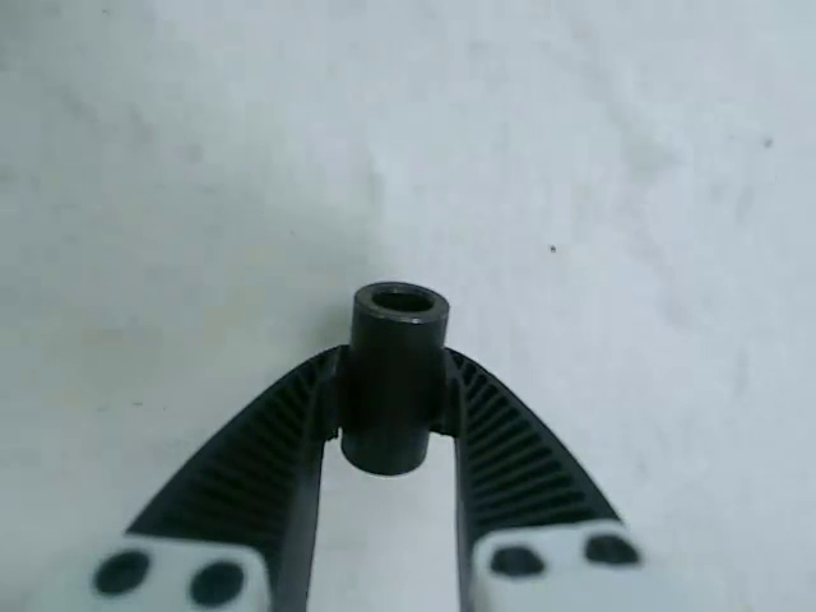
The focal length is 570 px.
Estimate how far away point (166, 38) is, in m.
0.123
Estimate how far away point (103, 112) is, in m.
0.126
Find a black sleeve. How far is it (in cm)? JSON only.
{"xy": [400, 325], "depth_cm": 11.2}
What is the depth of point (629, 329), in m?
0.138
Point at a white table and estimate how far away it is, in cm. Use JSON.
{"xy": [612, 153], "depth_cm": 12.9}
